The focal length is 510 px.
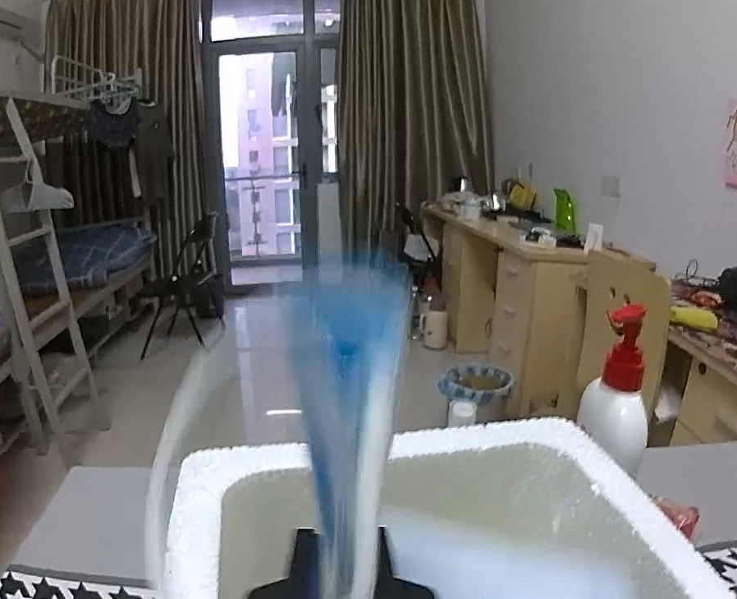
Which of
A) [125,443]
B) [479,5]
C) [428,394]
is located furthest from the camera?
[479,5]

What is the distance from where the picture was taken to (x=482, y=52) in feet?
11.59

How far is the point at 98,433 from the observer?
1905mm

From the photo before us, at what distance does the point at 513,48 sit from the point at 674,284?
241.5 centimetres

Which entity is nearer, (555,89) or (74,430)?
(74,430)

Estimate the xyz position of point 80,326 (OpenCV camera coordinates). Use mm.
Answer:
(-1717, 90, 2698)

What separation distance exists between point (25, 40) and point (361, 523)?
14.044ft

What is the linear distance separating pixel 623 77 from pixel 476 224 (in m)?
1.05

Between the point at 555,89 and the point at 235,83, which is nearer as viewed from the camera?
the point at 555,89

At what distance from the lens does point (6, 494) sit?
1.44m

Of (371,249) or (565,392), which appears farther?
(371,249)

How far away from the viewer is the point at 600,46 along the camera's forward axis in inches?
80.95

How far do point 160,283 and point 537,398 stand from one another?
230.9 centimetres

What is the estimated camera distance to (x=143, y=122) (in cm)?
300.5

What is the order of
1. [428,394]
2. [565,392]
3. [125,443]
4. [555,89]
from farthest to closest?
[555,89] > [428,394] > [125,443] > [565,392]

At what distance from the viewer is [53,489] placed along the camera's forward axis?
4.931 feet

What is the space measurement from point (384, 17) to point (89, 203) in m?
2.57

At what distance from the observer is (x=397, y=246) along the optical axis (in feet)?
11.34

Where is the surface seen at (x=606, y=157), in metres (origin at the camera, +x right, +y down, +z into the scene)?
(1.106, -0.719, 2.150)

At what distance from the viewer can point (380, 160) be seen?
3637 millimetres

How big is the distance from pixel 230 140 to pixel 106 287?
1.61 m

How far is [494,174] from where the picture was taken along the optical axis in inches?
144.86

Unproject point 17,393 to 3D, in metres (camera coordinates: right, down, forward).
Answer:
(-1.516, 0.327, 1.786)
